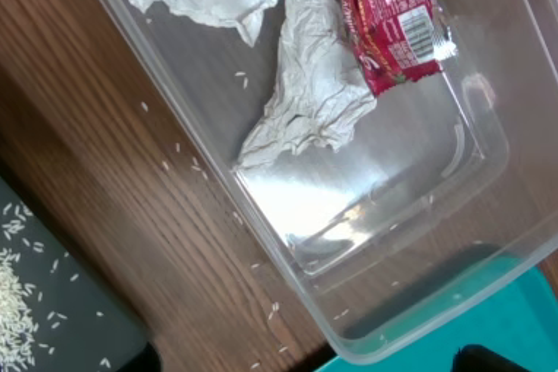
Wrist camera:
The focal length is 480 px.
Q: Reading the photo right to left like a line of Arabic text, do you come to the red wrapper at (389, 3) after or before the photo's centre?
A: before
Q: If the gripper pushed the red wrapper at (389, 3) sideways away from itself, which way would the red wrapper at (389, 3) slide, left or right, from the camera's view?
A: right
